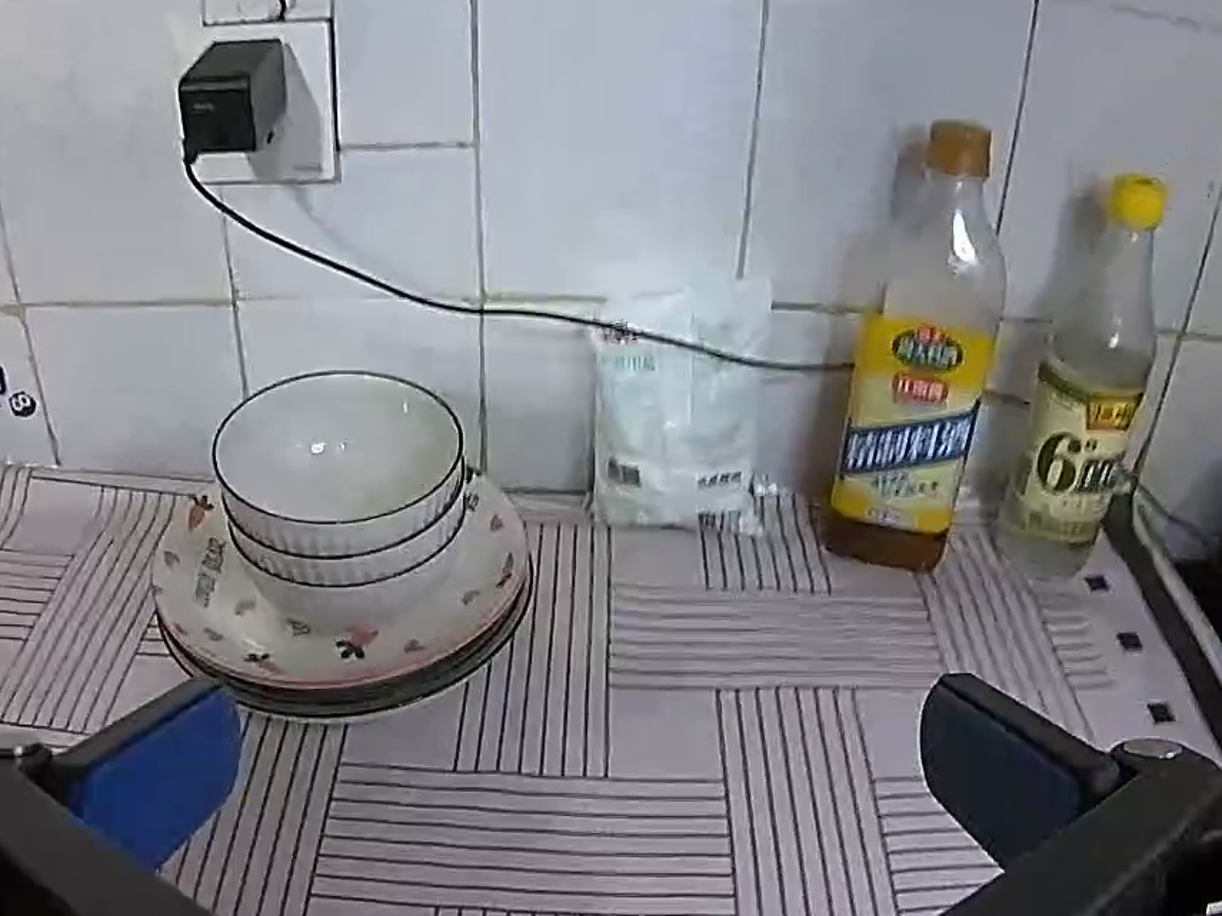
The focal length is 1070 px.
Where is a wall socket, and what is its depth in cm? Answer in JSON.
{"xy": [303, 155], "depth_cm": 56.5}
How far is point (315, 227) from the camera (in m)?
0.59
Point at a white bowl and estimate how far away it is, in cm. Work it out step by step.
Location: (326, 465)
Opposite edges: (212, 464), (462, 464)
Size in pixels = 462 - 212 = 250 px
Physical size ≈ 12.1 cm
Distance = focal length × physical size / size in pixels = 1070 × 12.1 / 250 = 51.8 cm
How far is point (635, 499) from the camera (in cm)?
62.2
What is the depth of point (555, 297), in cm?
61.9
